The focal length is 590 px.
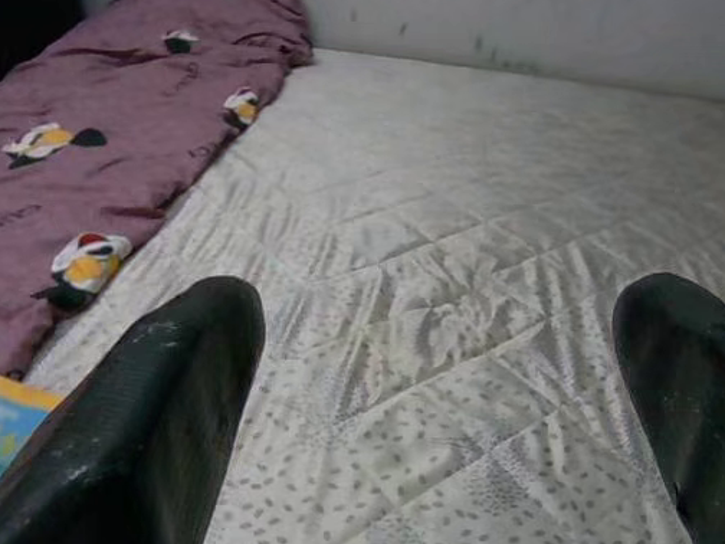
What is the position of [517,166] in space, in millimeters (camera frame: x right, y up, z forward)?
(259, 177, 963)

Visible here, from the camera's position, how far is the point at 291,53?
4.122 feet

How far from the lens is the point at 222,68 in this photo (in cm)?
114.1

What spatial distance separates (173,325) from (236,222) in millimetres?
719

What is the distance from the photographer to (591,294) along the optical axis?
69.3 cm

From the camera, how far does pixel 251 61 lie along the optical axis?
1184 millimetres

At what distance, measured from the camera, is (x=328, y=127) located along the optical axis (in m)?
1.04

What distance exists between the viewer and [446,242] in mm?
766

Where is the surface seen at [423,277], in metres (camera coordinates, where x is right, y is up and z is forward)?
(0.074, -0.007, 0.702)

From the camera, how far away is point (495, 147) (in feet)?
3.35

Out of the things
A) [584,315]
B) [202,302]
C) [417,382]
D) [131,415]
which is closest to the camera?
[131,415]

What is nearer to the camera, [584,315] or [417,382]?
[417,382]

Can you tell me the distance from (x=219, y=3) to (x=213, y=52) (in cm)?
17.7

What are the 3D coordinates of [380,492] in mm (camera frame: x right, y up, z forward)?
(15, -178, 467)

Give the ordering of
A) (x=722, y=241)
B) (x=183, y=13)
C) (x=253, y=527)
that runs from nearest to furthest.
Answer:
(x=253, y=527), (x=722, y=241), (x=183, y=13)

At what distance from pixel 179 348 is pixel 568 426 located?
1.707 ft

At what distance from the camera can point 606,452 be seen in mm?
505

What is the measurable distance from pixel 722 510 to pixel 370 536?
408 millimetres

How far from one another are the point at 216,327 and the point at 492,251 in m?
0.70

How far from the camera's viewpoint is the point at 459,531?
1.451 feet

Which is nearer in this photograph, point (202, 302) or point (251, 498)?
point (202, 302)

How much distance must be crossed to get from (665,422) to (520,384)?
0.51m

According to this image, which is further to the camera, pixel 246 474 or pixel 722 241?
pixel 722 241
